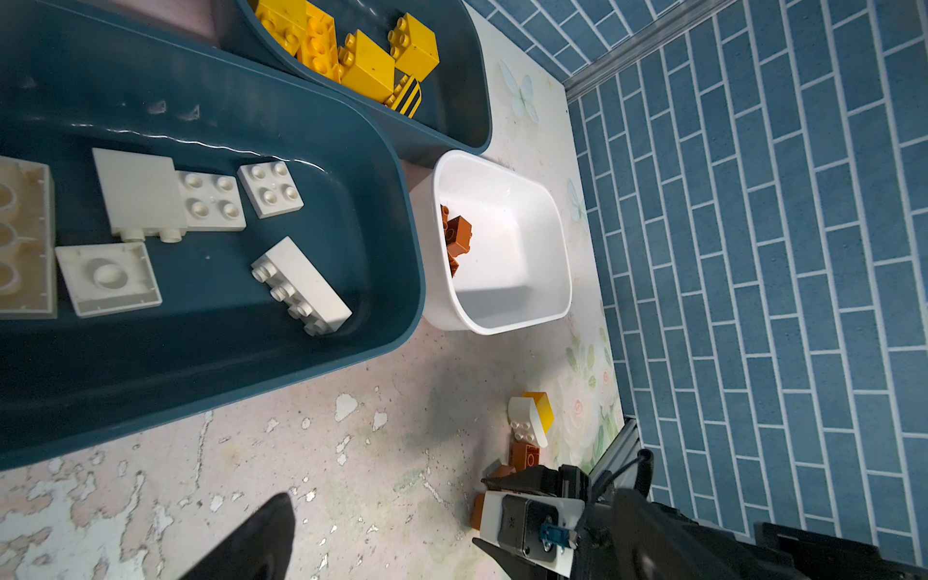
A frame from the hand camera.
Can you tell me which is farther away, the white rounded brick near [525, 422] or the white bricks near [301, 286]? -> white rounded brick
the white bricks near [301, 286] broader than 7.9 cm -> Nope.
